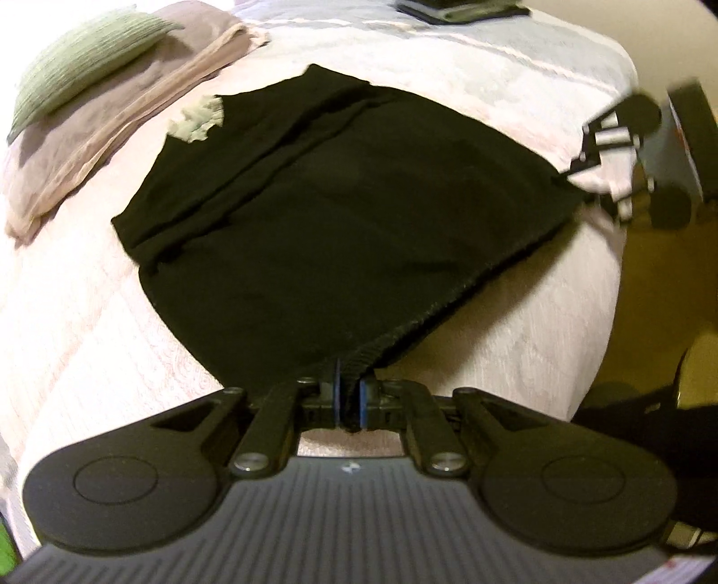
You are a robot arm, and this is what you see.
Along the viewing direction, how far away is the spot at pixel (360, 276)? approximately 28.2cm
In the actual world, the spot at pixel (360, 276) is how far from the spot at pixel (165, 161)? approximately 36.6cm
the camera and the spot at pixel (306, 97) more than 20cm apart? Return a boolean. true
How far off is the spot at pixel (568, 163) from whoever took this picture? approximately 32.5cm
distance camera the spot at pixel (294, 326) approximately 26.9cm
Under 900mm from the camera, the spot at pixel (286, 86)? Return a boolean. true
